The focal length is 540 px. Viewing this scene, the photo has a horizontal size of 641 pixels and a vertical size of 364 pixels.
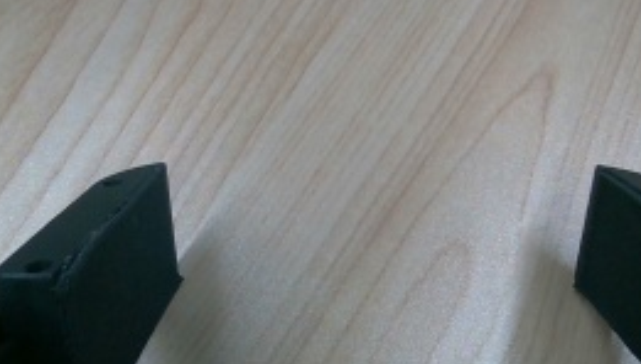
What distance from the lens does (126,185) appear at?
0.082 meters

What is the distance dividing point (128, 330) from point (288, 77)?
0.070 metres

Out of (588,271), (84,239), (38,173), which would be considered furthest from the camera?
(38,173)

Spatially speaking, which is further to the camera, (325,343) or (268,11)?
(268,11)

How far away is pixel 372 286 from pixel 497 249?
26mm

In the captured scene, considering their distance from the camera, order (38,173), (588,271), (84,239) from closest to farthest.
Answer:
1. (84,239)
2. (588,271)
3. (38,173)

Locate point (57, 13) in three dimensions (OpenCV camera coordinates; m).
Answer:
(-0.066, -0.042, 0.135)

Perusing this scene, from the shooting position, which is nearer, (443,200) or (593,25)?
(443,200)

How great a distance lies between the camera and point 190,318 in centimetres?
10.0

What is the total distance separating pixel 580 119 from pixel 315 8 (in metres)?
0.068

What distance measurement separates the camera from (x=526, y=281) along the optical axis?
102mm

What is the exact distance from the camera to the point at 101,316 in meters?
0.069

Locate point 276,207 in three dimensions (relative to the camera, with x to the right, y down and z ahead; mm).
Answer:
(-9, 5, 110)

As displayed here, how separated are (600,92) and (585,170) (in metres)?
0.022

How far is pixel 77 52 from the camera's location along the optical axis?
0.129 meters

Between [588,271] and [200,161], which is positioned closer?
[588,271]

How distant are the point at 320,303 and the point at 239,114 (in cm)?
4.7

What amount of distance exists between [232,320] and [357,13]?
0.080 metres

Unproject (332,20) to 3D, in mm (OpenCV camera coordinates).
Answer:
(3, -40, 132)

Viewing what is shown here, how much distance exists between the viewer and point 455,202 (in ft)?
0.361

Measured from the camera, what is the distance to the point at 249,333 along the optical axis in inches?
3.90

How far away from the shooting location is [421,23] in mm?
132

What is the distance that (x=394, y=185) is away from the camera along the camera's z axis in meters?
0.112
